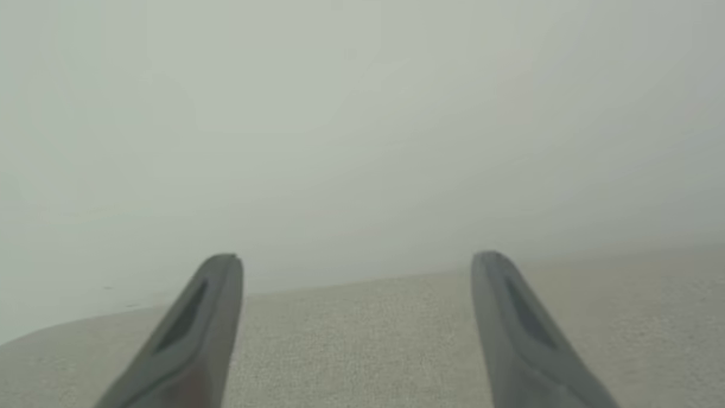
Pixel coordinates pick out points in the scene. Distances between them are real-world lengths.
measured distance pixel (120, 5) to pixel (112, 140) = 151 mm
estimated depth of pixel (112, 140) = 682 mm
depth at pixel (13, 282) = 755 mm
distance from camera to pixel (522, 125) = 670 mm
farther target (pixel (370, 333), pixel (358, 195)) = pixel (358, 195)
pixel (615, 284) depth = 452 mm
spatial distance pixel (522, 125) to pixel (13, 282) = 670 mm
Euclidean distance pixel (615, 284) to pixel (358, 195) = 330 mm
